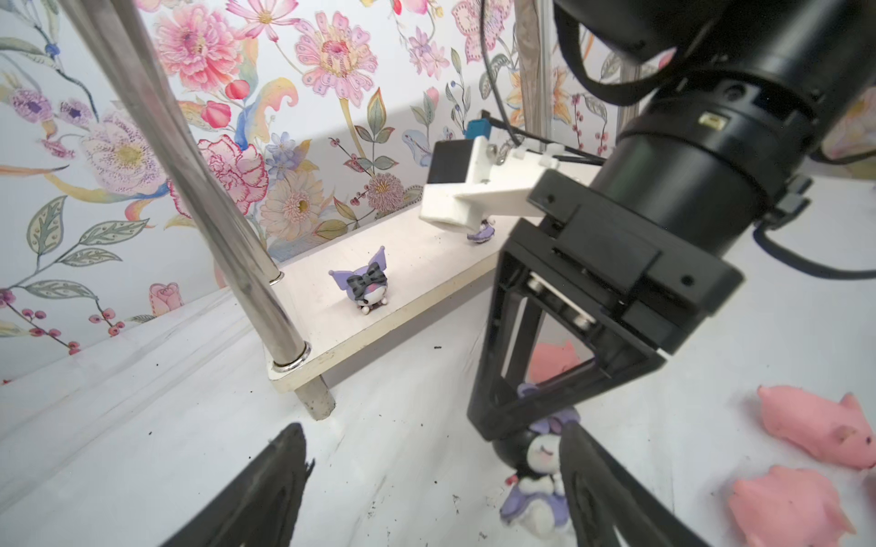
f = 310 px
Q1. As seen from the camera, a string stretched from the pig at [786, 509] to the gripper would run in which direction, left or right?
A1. left

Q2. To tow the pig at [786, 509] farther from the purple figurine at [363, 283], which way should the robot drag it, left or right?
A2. right

